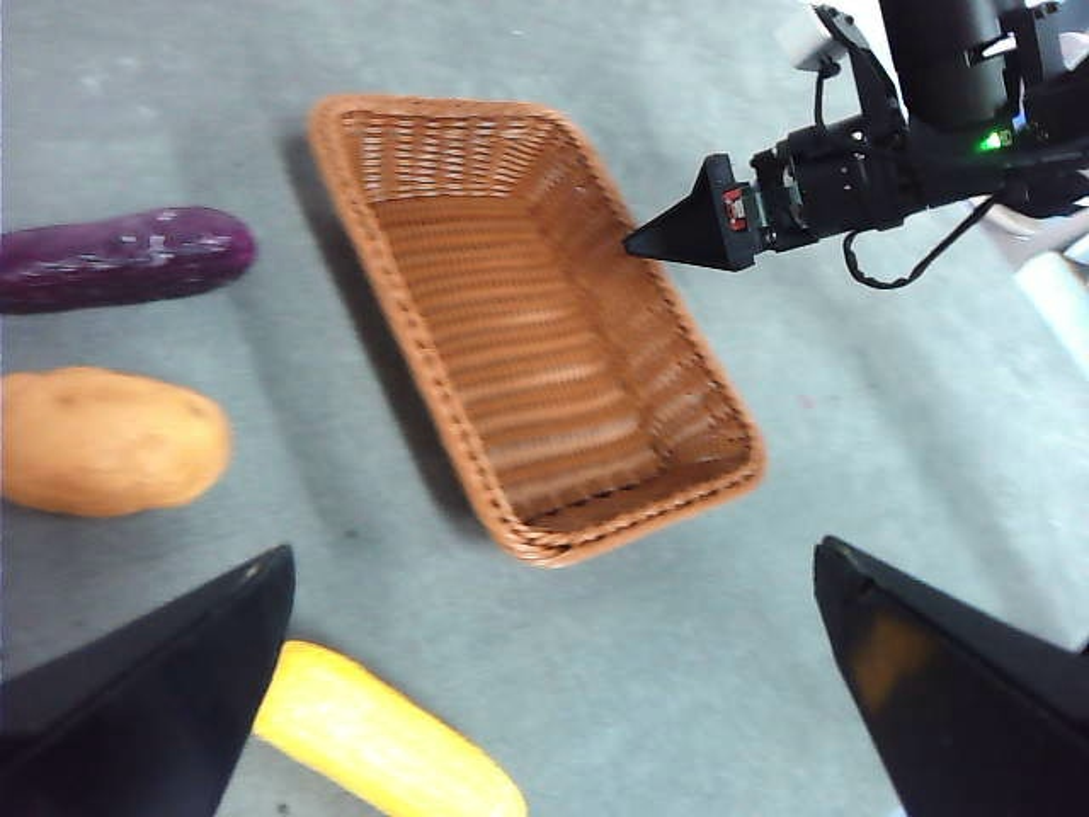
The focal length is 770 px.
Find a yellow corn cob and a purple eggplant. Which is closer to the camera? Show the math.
Yellow corn cob: pixel (330, 715), depth ≈ 30.3 cm
Purple eggplant: pixel (160, 254), depth ≈ 37.9 cm
Compare the depths: 30.3 < 37.9
Answer: yellow corn cob
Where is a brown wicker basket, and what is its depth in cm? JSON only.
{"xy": [591, 421], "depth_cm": 49.0}
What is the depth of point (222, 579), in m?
0.11
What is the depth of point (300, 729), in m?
0.30
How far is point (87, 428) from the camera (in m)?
0.30
